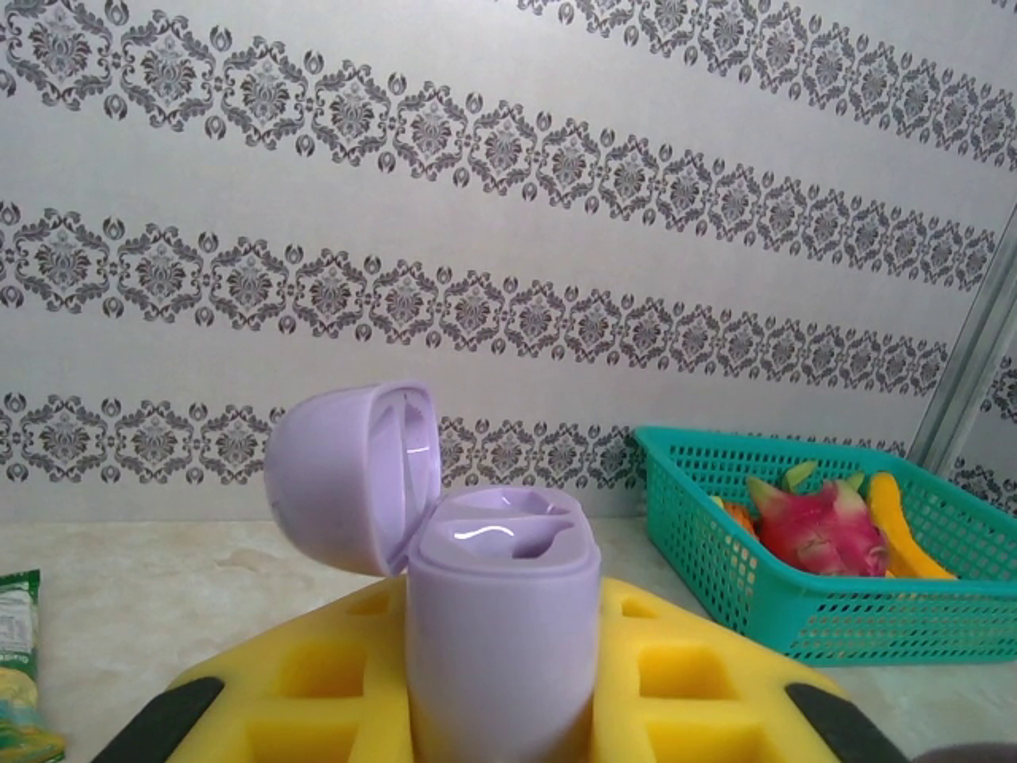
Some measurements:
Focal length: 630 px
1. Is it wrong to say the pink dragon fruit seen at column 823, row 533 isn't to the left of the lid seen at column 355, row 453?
no
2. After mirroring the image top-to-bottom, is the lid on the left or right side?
left
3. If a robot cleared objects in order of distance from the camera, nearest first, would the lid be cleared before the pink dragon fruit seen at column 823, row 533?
yes
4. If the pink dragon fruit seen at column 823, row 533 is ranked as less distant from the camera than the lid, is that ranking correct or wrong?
wrong
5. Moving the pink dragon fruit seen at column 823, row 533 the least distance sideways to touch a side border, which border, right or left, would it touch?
right
